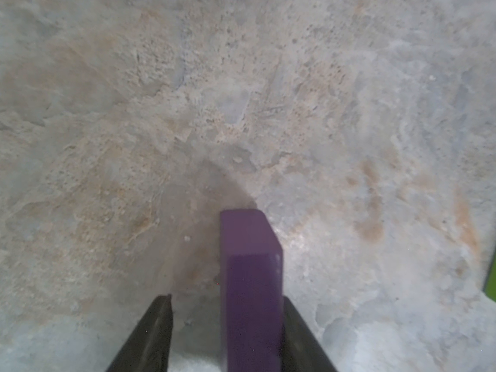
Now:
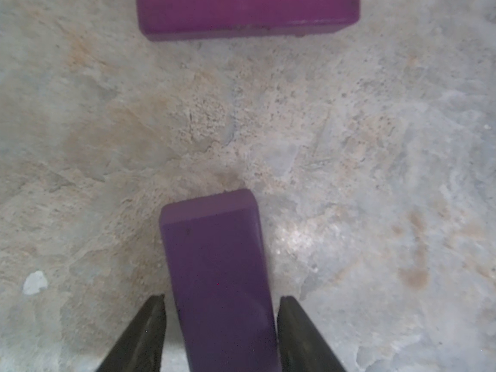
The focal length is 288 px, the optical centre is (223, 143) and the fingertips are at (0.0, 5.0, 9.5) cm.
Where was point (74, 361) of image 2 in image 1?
[12, 329]
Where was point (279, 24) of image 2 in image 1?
out of view
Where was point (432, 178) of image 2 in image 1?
[382, 128]
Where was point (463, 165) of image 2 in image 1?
[411, 116]
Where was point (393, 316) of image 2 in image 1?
[350, 271]
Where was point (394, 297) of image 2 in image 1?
[350, 251]
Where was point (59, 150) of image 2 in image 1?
out of view
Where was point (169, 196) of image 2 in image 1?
[116, 143]
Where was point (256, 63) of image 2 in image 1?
[205, 4]
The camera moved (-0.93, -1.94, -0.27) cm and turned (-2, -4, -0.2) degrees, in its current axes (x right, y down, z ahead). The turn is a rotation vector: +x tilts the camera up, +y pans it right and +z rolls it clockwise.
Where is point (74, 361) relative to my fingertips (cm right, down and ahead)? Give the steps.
Same point in image 1: (12, 329)
Lens distortion: small
Corrected for the turn = (12, 329) rotated by (2, 4, 0.2) degrees = (45, 306)
Parallax in y = 306 − 361 = -55 px
Pixels from centre = 306 − 143 = 163 px
Depth = (focal length × move down − pixels from centre × move ahead) ÷ parallax = (288 × (-1.94) − 163 × (-0.27)) ÷ (-55) = (-558.72 − (-44.01)) ÷ (-55) = -514.71 ÷ (-55) = 9.4 cm
Right of the camera ≈ -4.8 cm
Down from the camera ≈ 6.6 cm
Offset = (right, down, depth) − fingertips = (-4.8, 6.6, 9.4) − (0.0, 5.0, 9.5) = (-4.8, 1.6, -0.1) cm
Would the fingertips close on that exact spot? maybe
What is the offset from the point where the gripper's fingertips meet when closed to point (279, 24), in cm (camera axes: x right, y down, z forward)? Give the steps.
Same point in image 1: out of view, so can't triangulate
Depth ≈ 7.6 cm
Right of the camera ≈ 1.5 cm
Down from the camera ≈ -2.9 cm
Offset = (right, down, depth) − fingertips = (1.5, -2.9, 7.6) − (0.0, 5.0, 9.5) = (1.5, -7.9, -1.9) cm
Would the fingertips close on that exact spot? no
